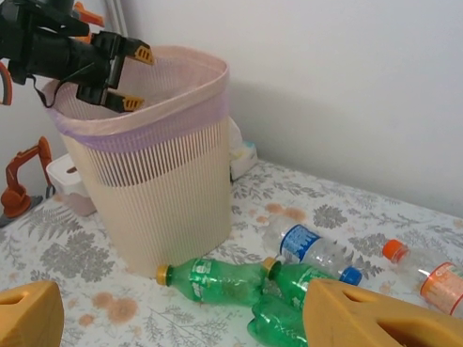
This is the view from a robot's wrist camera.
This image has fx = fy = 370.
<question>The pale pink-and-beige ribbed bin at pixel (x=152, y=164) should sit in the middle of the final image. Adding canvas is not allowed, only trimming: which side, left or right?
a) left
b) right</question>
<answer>b)</answer>
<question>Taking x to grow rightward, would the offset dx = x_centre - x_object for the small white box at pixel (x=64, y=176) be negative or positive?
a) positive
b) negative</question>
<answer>a)</answer>
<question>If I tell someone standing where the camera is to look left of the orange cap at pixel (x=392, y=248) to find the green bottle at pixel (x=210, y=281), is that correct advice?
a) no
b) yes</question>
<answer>b)</answer>
